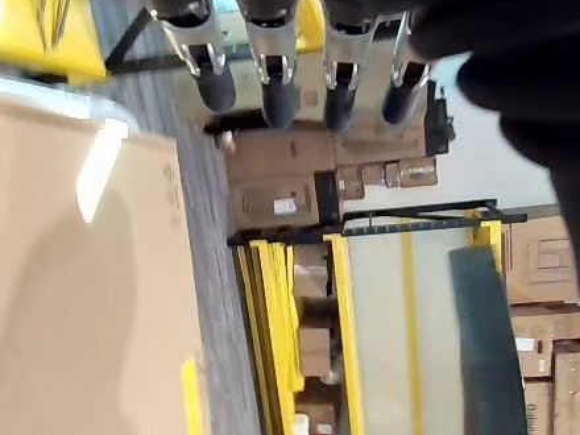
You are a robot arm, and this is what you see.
**Report the depth value at the point at x=139, y=21. Measure in mm. No need to be exact. Return JSON.**
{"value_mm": 898}

**Looking at this photo, what's the depth of the point at x=139, y=208? Measure in mm. No need to be exact. Return JSON.**
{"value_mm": 419}

**How far back from the lens is the point at x=560, y=27? Measure in mm. No need to be exact. Return JSON.**
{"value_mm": 50}

**Assess if the point at x=202, y=45 is at a larger distance from the camera than the point at x=32, y=415. Return JSON.**
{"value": false}

